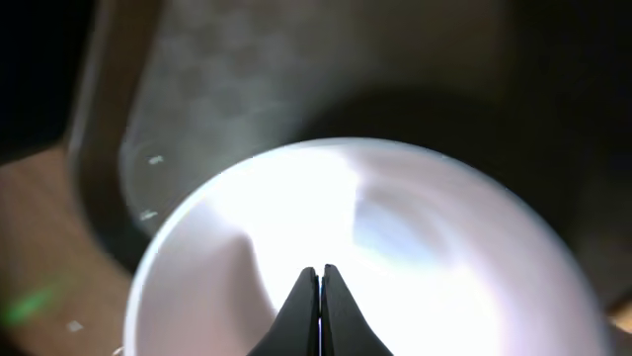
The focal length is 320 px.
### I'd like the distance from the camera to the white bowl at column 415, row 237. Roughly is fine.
~5 inches

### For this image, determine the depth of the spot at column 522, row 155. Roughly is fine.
~4 inches

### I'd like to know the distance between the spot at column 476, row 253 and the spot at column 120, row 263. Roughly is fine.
~6 inches

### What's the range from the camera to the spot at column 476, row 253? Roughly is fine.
~5 inches

